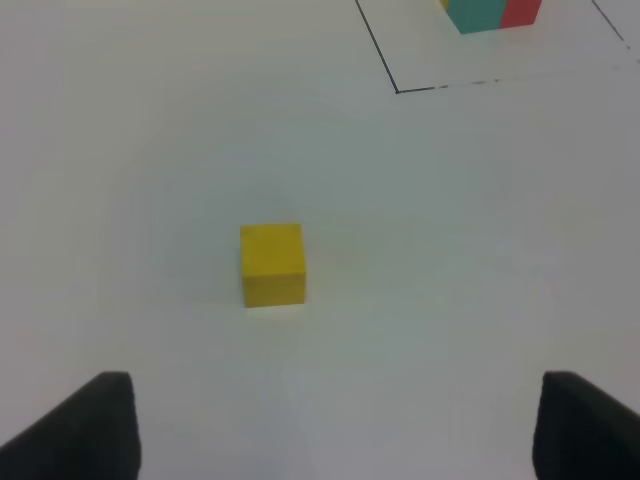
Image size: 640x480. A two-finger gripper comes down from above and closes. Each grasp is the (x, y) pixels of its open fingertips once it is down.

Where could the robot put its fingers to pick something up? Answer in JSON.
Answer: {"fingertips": [[227, 276], [319, 271]]}

